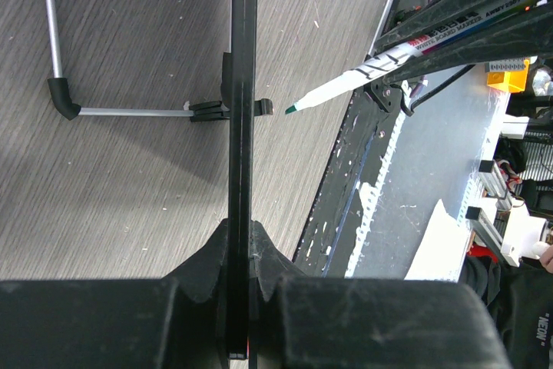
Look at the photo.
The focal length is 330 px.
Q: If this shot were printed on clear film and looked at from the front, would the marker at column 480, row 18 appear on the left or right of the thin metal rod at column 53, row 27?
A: Right.
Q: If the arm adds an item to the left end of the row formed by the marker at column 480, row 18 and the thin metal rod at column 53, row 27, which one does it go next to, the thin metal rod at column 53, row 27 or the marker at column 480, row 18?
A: The thin metal rod.
